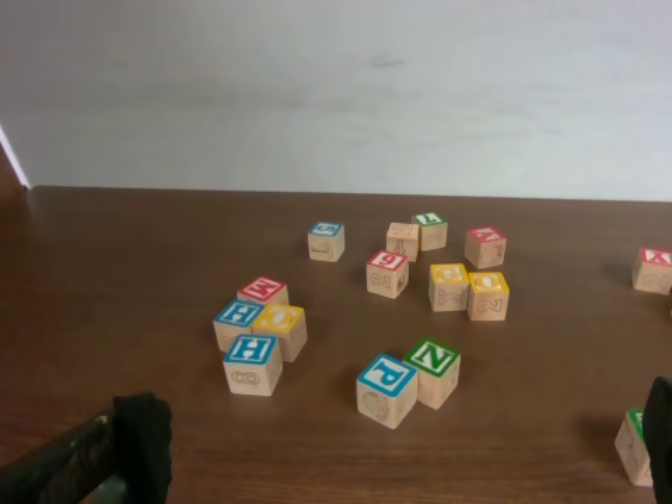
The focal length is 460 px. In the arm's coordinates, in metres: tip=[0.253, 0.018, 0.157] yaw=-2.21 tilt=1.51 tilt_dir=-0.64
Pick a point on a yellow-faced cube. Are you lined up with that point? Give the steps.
Yellow-faced cube: at (450, 280)
Where the gripper would land if it went straight down: below the picture
Gap right in the picture ≈ 0.051 m
Gap up in the picture ≈ 0.260 m
Picture right, in the arm's axes = (cos(yaw), sin(yaw)) = (cos(-2.21), sin(-2.21)) = (-0.597, -0.803)
Picture up, in the arm's axes = (-sin(yaw), cos(yaw)) = (0.803, -0.597)
Move = gap right × picture right + gap up × picture up = 0.051 × (-0.597, -0.803) + 0.260 × (0.803, -0.597) = (0.178, -0.196) m
New position = tip + move = (0.253, 0.018) + (0.178, -0.196) = (0.431, -0.178) m
Length of the move = √(0.178² + (-0.196)²) = 0.265 m
Lined up (within 0.02 m)? 0.265 ≥ 0.02, so no
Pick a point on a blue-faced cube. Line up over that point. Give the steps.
Blue-faced cube: at (387, 380)
Where the gripper would land if it went straight down: below the picture
Gap right in the picture ≈ -0.001 m
Gap up in the picture ≈ 0.145 m
Picture right, in the arm's axes = (cos(yaw), sin(yaw)) = (cos(-2.21), sin(-2.21)) = (-0.597, -0.803)
Picture up, in the arm's axes = (-sin(yaw), cos(yaw)) = (0.803, -0.597)
Move = gap right × picture right + gap up × picture up = -0.001 × (-0.597, -0.803) + 0.145 × (0.803, -0.597) = (0.117, -0.086) m
New position = tip + move = (0.253, 0.018) + (0.117, -0.086) = (0.370, -0.068) m
Length of the move = √(0.117² + (-0.086)²) = 0.145 m
Already lined up (within 0.02 m)? 0.145 ≥ 0.02, so no
